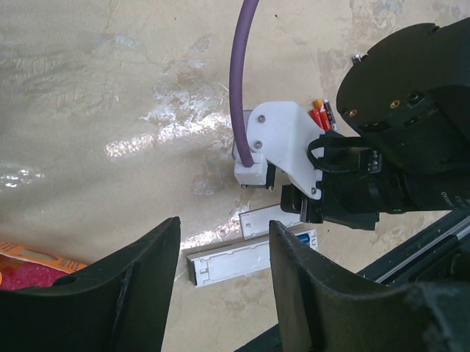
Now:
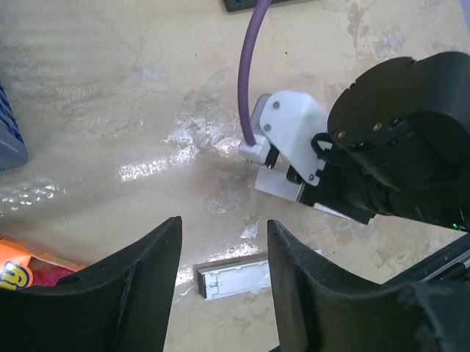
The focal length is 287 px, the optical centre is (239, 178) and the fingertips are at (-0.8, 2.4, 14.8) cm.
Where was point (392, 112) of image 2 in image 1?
[412, 87]
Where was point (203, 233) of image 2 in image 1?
[191, 217]
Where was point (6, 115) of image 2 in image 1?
out of view
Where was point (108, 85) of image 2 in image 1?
[75, 55]
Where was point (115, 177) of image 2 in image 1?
[91, 161]
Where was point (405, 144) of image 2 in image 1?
[424, 123]
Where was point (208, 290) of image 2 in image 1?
[198, 276]
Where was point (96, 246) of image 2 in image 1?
[74, 236]
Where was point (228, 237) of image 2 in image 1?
[217, 221]
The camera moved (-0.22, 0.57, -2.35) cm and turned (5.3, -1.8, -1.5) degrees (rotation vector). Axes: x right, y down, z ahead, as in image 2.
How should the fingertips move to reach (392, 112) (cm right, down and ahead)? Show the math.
In image 1: (412, 87)
Lens distortion: small
Corrected for the turn = (412, 87) rotated by (-5.3, 1.8, 1.5) degrees = (422, 119)
Parallax in x = 422 - 392 = 30 px
Pixels from centre = 422 - 239 = 183 px
Depth = (focal length * move right - pixels from centre * move ahead) / parallax = (287 * (-0.22) - 183 * (-2.35)) / 30 = (-63.14 - (-430.05)) / 30 = 366.91 / 30 = 12.2 cm
Right of the camera = (x - centre x) * depth / focal length = (392 - 239) * 12.2 / 287 = 6.5 cm
Down from the camera = (y - centre y) * depth / focal length = (112 - 178) * 12.2 / 287 = -2.8 cm
From the fingertips = (right, down, depth) - fingertips = (6.5, -2.8, 12.2) - (-0.8, 2.4, 14.8) = (7.3, -5.2, -2.6) cm
If I closed now, would that point be between the fingertips? no
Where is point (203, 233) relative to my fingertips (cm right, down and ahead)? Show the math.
In image 1: (191, 217)
Lens distortion: small
Corrected for the turn = (191, 217) rotated by (-5.3, 1.8, 1.5) degrees = (198, 243)
Parallax in y = 243 - 233 = 10 px
Pixels from centre = 243 - 178 = 65 px
Depth = (focal length * move down - pixels from centre * move ahead) / parallax = (287 * 0.57 - 65 * (-2.35)) / 10 = (163.59 - (-152.75)) / 10 = 316.34 / 10 = 31.6 cm
Right of the camera = (x - centre x) * depth / focal length = (203 - 239) * 31.6 / 287 = -4.0 cm
Down from the camera = (y - centre y) * depth / focal length = (233 - 178) * 31.6 / 287 = 6.1 cm
From the fingertips = (right, down, depth) - fingertips = (-4.0, 6.1, 31.6) - (-0.8, 2.4, 14.8) = (-3.2, 3.7, 16.8) cm
If I closed now, would that point be between the fingertips? no
